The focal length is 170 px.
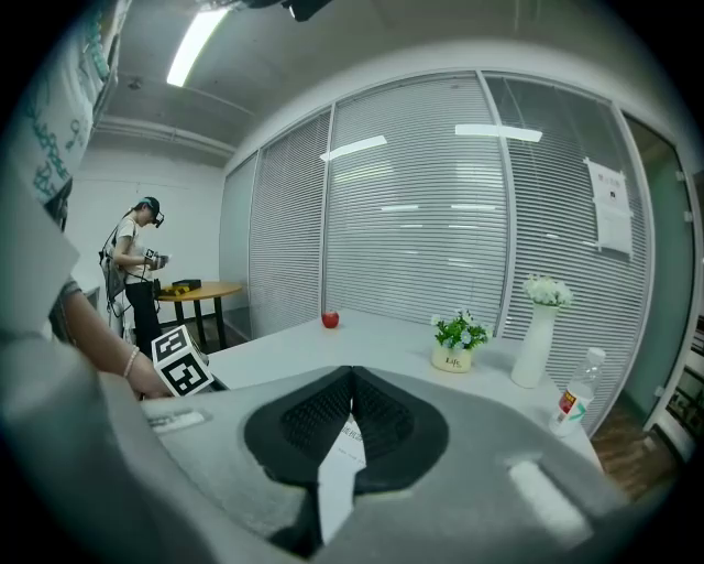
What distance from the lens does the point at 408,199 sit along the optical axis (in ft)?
2.807

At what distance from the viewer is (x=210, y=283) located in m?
1.666

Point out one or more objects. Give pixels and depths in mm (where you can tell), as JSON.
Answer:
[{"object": "side table", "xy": [202, 290], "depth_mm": 1344}, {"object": "person", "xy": [136, 264]}]

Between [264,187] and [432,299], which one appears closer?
[432,299]

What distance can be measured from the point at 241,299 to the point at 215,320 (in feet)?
3.921

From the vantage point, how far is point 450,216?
2.484 ft

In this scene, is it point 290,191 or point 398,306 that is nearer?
point 398,306

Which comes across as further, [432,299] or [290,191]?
[290,191]

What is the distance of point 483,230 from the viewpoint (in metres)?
0.681

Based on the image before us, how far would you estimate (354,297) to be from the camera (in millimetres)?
1080

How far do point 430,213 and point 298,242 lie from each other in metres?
0.985

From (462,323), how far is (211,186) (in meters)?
3.486

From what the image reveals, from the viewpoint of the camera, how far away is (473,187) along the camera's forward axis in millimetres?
675

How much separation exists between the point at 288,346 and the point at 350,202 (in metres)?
0.934

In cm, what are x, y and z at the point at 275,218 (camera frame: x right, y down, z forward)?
(-72.1, -60.8, 142.8)

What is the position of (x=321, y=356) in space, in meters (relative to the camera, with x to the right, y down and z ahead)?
(-0.098, 0.238, 0.507)

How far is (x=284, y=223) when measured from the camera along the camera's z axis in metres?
1.369

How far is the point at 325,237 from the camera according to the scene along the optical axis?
114.6cm
